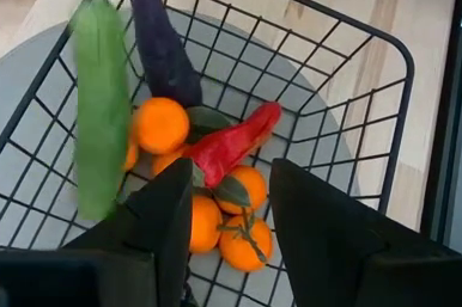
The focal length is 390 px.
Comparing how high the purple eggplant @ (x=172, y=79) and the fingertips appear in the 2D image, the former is higher.
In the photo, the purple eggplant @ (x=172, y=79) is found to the left of the gripper.
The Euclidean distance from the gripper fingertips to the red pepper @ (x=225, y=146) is 19.5 cm.
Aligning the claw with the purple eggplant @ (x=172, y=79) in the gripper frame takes 3.0 cm to the left and 2.9 cm down.
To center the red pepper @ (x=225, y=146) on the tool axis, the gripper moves 1.2 cm to the right and 7.2 cm down.
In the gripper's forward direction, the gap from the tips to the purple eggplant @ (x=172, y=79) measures 22.1 cm.
